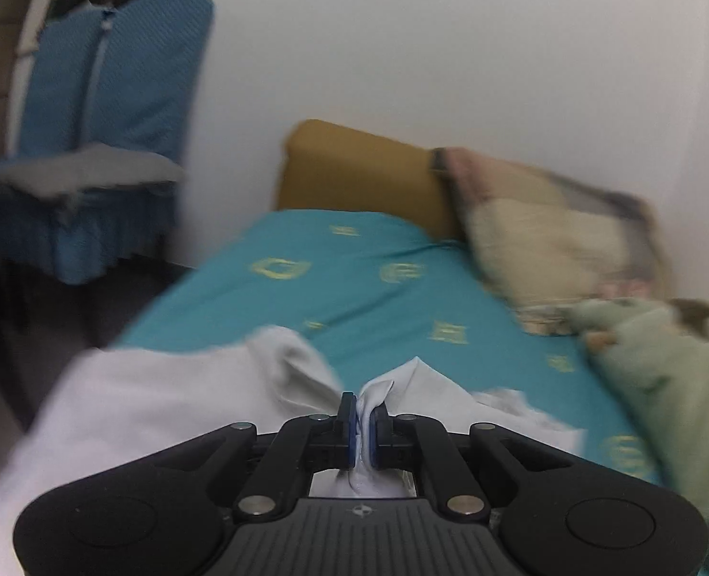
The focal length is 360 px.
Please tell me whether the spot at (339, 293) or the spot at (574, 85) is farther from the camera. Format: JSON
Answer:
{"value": "spot at (574, 85)"}
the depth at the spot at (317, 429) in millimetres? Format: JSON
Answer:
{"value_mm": 97}
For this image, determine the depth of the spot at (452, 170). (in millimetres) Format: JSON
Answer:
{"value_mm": 654}
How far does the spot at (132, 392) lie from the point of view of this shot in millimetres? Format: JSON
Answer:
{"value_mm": 184}
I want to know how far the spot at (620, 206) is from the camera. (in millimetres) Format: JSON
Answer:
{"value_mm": 649}
